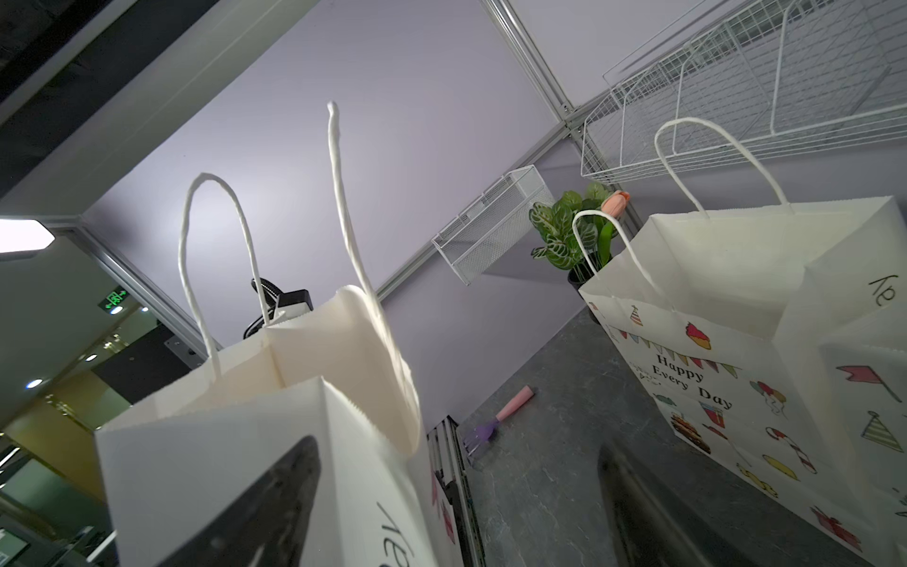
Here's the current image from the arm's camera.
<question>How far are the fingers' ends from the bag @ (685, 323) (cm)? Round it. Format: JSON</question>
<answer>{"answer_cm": 27}</answer>
